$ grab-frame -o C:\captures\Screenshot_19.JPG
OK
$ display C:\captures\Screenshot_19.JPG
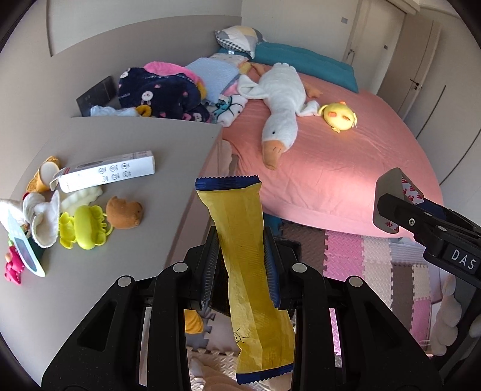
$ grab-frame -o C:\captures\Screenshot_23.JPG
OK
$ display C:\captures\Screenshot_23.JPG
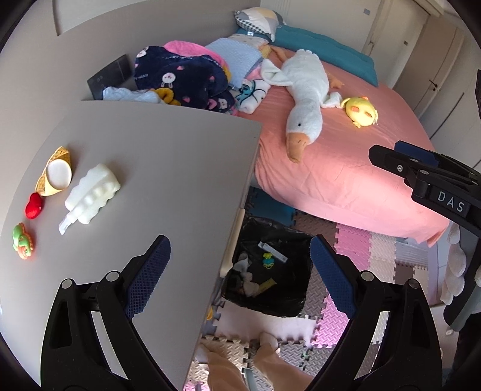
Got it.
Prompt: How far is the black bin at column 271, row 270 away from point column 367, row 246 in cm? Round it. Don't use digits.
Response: sixty-seven centimetres

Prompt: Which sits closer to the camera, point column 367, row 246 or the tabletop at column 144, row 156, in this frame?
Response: the tabletop at column 144, row 156

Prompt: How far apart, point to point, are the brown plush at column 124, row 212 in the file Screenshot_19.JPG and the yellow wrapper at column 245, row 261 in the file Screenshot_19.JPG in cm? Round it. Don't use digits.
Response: sixteen centimetres

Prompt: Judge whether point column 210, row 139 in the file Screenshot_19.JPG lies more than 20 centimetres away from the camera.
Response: yep

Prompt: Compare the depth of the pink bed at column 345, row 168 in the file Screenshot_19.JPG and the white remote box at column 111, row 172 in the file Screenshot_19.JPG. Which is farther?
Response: the pink bed

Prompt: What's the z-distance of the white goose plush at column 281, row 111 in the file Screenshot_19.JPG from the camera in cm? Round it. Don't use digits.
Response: seventy-three centimetres

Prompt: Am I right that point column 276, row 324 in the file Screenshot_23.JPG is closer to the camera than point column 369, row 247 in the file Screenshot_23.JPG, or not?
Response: yep

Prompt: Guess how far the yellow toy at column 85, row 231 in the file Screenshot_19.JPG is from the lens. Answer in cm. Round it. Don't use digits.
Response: sixteen centimetres

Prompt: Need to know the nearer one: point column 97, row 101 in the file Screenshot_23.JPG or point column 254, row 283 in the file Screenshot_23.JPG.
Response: point column 97, row 101 in the file Screenshot_23.JPG

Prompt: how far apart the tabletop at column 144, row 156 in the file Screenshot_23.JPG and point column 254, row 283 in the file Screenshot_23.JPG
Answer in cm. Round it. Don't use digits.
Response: seventy-six centimetres

